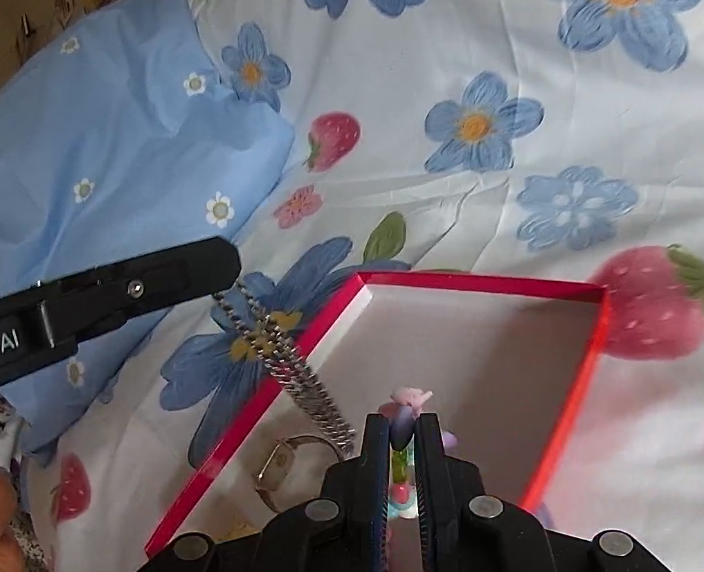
the surface at (352,211) z distance from camera = 20.3 inches
the surface at (617,245) observed depth = 11.3 inches
camera range to the surface at (230,116) = 26.5 inches
